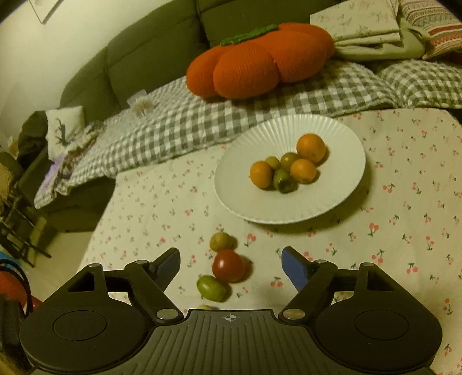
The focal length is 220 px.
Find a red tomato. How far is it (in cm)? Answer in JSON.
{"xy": [228, 267], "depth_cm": 22.9}
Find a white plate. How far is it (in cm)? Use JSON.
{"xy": [275, 137], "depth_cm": 34.3}
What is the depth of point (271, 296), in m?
0.213
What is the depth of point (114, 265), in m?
0.341
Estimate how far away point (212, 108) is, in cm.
43.6
